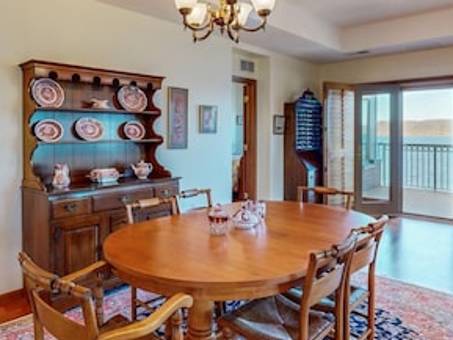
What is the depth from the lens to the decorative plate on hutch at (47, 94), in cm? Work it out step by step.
Opposite edges: (29, 93), (64, 93)
Physical span across the view ≈ 28.5 cm
Span in pixels = 64 - 29 = 35 px
Focal length ≈ 400 px
Depth = focal length · physical span / span in pixels = 400 · 28.5 / 35 = 325.7 cm
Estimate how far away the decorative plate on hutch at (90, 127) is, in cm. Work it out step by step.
Opposite edges: (73, 129), (104, 129)
Physical span across the view ≈ 27.3 cm
Span in pixels = 104 - 73 = 31 px
Depth = focal length · physical span / span in pixels = 400 · 27.3 / 31 = 352.3 cm
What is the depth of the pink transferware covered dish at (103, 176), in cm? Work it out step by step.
Opposite edges: (89, 176), (121, 174)
Physical span across the view ≈ 27.9 cm
Span in pixels = √((121 - 89)² + (176 - 174)²) = 32 px
Depth = focal length · physical span / span in pixels = 400 · 27.9 / 32 = 348.8 cm
